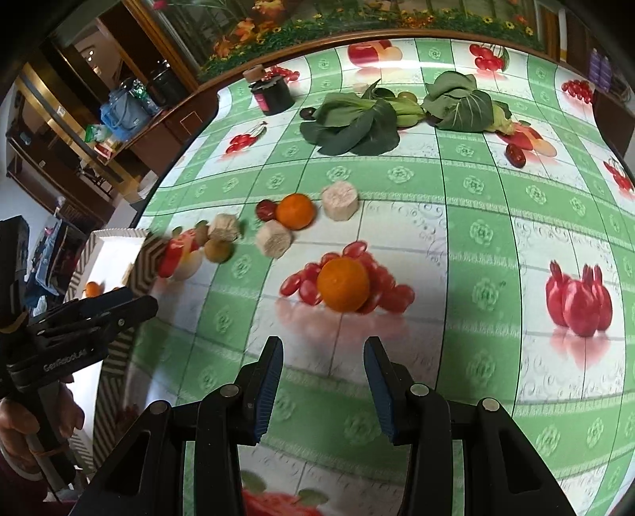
Need depth of the point at (287,300) from the camera. Give it in centimeters.
=> 18.0 cm
Need depth of the point at (313,456) from the camera. Give it in centimeters.
=> 12.9 cm
Need depth of the point at (293,294) from the camera. Give it in centimeters.
=> 18.1 cm
Need depth of the point at (403,375) from the camera. Give it in centimeters.
=> 8.5 cm
Need depth of the point at (339,209) from the camera. Give it in centimeters.
=> 18.1 cm
Need depth of the point at (324,148) from the camera. Give it in centimeters.
=> 23.6 cm
The point at (219,124) is how far from the camera (centimeters)?
=> 39.2 cm
